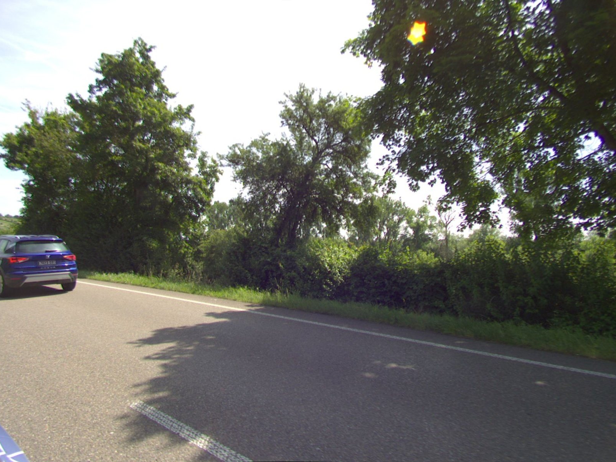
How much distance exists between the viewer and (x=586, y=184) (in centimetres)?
1190

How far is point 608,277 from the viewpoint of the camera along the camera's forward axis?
726 cm

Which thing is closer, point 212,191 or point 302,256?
point 302,256

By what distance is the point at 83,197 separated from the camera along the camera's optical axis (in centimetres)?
1942

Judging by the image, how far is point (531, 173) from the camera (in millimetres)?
12130

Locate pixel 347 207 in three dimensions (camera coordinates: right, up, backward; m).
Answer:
(1.43, 0.83, -13.94)

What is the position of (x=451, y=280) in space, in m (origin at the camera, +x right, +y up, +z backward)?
(3.12, -1.06, -8.58)

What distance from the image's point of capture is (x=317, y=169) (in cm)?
1445

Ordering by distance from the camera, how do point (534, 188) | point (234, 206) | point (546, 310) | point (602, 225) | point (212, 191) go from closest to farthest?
point (546, 310) < point (602, 225) < point (534, 188) < point (234, 206) < point (212, 191)

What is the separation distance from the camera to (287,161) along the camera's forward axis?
12281mm

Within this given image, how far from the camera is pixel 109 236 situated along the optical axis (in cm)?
1756

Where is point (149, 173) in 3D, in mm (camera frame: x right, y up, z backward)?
(-7048, 2467, -16711)

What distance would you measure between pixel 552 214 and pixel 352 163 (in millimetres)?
6930

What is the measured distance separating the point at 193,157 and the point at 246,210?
6152 mm

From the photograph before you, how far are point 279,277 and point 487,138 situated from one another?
6.81 m

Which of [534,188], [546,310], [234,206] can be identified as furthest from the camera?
[234,206]

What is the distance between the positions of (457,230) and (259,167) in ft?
21.6

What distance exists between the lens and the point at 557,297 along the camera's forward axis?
7571 mm

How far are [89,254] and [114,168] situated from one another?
9941mm

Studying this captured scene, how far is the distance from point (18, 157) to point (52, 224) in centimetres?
401

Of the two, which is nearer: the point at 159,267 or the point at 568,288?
the point at 568,288

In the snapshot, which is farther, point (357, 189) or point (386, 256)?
point (357, 189)

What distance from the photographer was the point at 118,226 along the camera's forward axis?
1831 cm
